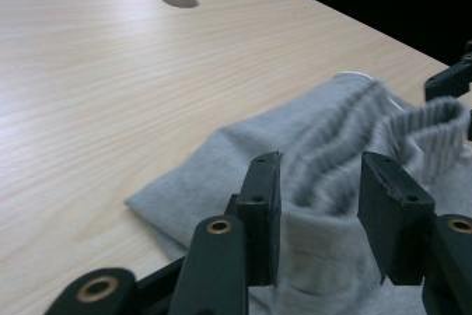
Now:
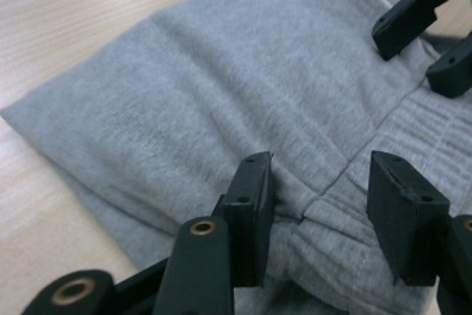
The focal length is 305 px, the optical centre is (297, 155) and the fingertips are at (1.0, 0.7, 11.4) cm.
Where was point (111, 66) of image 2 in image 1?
[207, 160]
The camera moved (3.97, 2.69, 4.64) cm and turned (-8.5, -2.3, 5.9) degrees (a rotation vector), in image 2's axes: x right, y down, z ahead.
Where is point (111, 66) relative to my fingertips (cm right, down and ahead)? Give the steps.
Same point in image 1: (207, 160)
Lens distortion: small
Corrected for the turn = (207, 160) rotated by (8.5, 2.3, -5.9) degrees = (218, 123)
Shift in x = 218 - 111 = 107 px
Pixels from centre = 218 - 297 = -79 px
Depth = (focal length × move right - pixels from centre × move ahead) / shift = (305 × 3.97 - (-79) × 4.64) / 107 = (1210.85 - (-366.56)) / 107 = 1577.41 / 107 = 14.7 cm
Right of the camera = (x - centre x) × depth / focal length = (111 - 297) × 14.7 / 305 = -9.0 cm
Down from the camera = (y - centre y) × depth / focal length = (66 - 155) × 14.7 / 305 = -4.3 cm
From the fingertips = (right, down, depth) - fingertips = (-9.0, -4.3, 14.7) - (1.0, 0.7, 11.4) = (-10.0, -5.0, 3.3) cm
Would closing now pinch that exact spot? no
